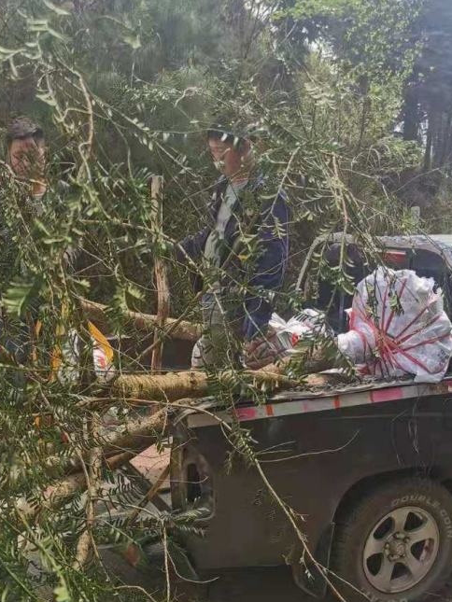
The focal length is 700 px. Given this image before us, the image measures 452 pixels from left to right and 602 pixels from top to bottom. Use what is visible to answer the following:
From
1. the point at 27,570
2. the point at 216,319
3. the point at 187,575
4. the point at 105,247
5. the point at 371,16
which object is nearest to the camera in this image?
the point at 27,570

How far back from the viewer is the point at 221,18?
34.9 feet

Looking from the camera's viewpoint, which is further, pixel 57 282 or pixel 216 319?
pixel 216 319

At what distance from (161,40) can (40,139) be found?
247 inches

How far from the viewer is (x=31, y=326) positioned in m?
1.96

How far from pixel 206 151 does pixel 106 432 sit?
1.73 meters

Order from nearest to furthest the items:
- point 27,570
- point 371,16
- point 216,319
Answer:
point 27,570 < point 216,319 < point 371,16

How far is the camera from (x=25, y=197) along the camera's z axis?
7.71 feet

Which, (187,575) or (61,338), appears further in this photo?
(187,575)

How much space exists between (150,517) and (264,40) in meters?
10.6

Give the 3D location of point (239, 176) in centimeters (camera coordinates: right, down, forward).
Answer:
(5, -50, 292)

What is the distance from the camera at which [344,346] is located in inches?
144

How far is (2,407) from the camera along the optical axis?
1.68 meters

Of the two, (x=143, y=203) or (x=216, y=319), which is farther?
(x=216, y=319)

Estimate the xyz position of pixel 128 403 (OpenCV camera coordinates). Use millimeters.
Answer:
(-330, 347, 2331)

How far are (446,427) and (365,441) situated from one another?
494mm

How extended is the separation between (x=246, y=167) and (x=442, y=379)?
4.93 ft

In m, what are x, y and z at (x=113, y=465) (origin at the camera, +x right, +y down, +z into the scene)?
(-0.45, 0.65, 2.71)

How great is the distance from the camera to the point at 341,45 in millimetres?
18926

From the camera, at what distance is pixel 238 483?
316 cm

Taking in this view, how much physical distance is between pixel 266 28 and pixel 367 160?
9.34 metres

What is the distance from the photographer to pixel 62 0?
8.68 meters

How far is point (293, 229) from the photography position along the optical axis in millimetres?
3485
